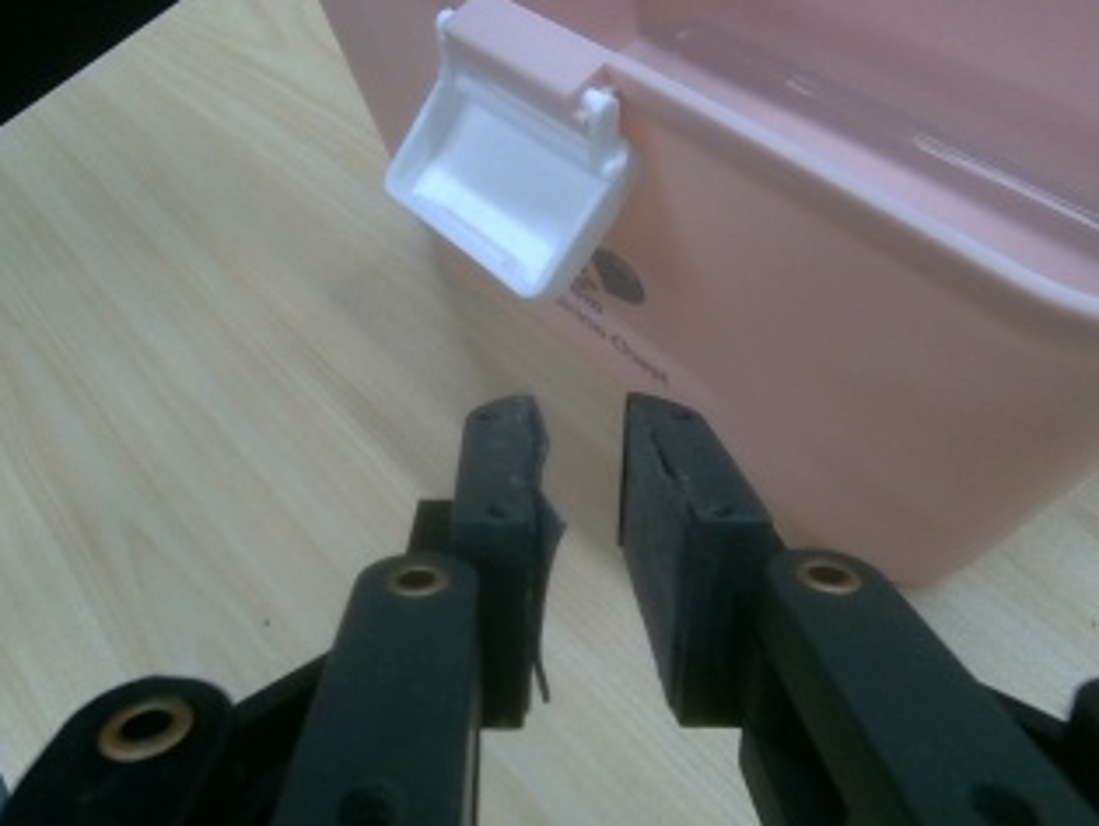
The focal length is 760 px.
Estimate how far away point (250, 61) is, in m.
0.346
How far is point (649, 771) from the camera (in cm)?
19.0
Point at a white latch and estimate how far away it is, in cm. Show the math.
Location: (509, 169)
Edge pixels: (465, 250), (568, 32)
Size in pixels = sqrt((568 - 465)**2 + (250 - 32)**2) = 241 px
Actual size ~ 4.1 cm
Depth = focal length * actual size / size in pixels = 760 * 4.1 / 241 = 12.9 cm
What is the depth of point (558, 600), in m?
0.213
